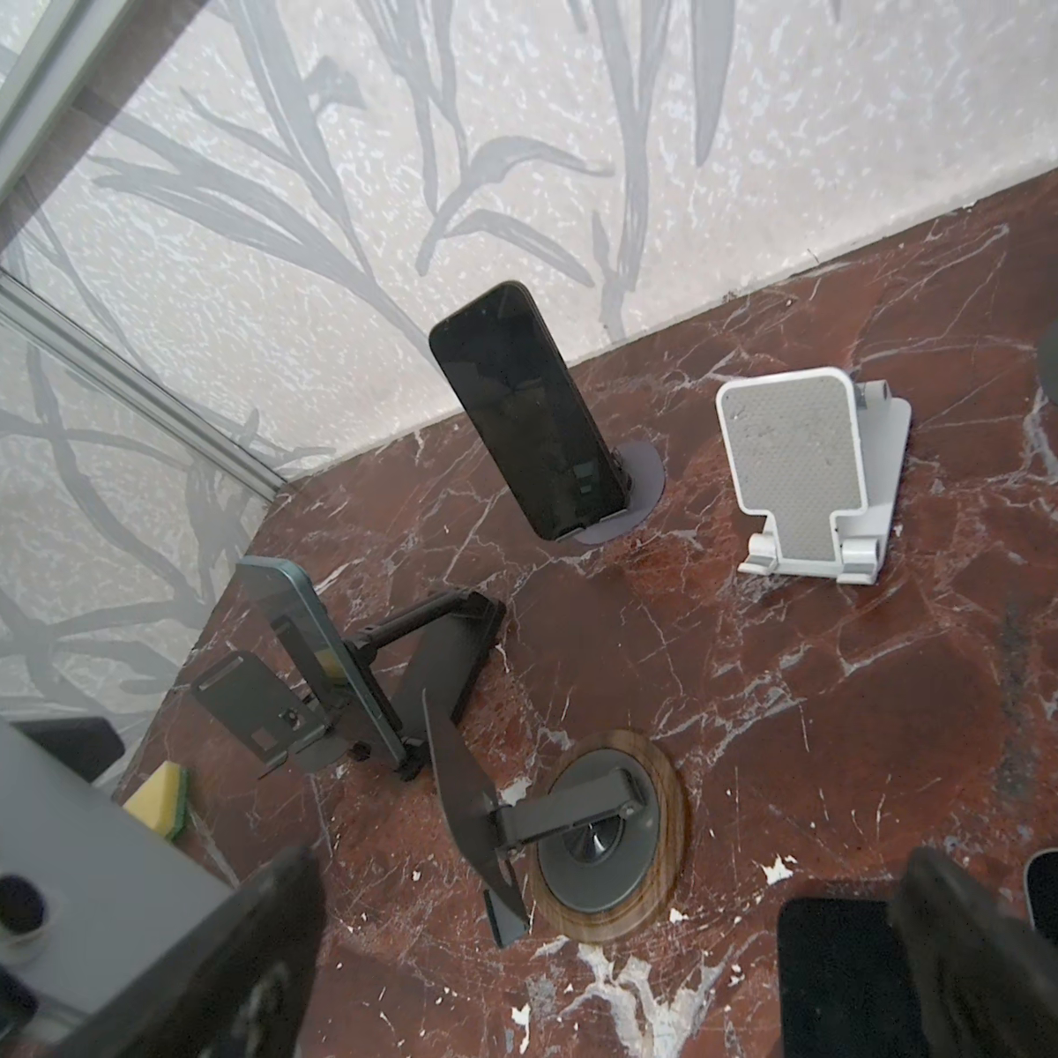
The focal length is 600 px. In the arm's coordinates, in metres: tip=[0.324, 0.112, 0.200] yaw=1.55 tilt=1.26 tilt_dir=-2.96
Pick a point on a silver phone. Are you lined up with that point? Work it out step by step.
Silver phone: pixel (8, 843)
Spot straight below the gripper: (873, 1000)
Error right in the picture ≈ -0.146 m
Error up in the picture ≈ 0.020 m
Picture right, in the arm's axes = (cos(yaw), sin(yaw)) = (cos(1.55), sin(1.55)) = (0.021, 1.000)
Picture up, in the arm's axes = (-sin(yaw), cos(yaw)) = (-1.000, 0.021)
Move = error right × picture right + error up × picture up = -0.146 × (0.021, 1.000) + 0.020 × (-1.000, 0.021) = (-0.023, -0.146) m
Target = tip + move = (0.324, 0.112) + (-0.023, -0.146) = (0.301, -0.034) m
Distance to move = √((-0.023)² + (-0.146)²) = 0.148 m
Lined up (within 0.02 m)? 0.148 ≥ 0.02, so no
